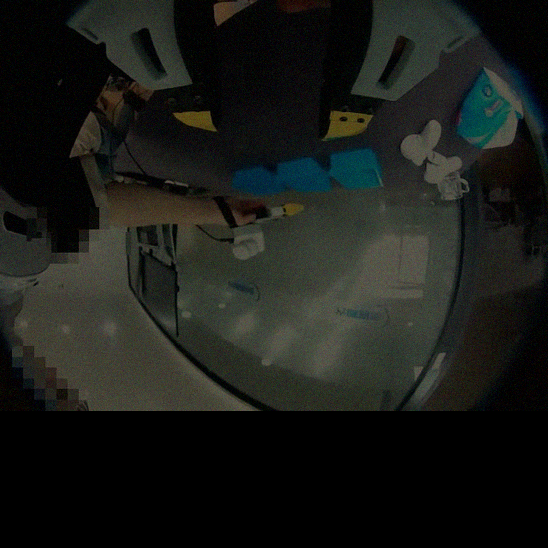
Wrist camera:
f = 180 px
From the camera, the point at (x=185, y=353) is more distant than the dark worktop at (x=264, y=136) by 96.2 cm.
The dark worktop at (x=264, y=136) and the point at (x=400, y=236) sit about 60.3 cm from each other.
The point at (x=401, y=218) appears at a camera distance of 56.6 cm.
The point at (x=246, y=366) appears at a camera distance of 87.0 cm.
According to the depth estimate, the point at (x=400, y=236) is 56.0 cm from the camera.
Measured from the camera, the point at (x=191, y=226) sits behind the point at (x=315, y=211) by 55.7 cm.
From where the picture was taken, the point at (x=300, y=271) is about 78.6 cm away.
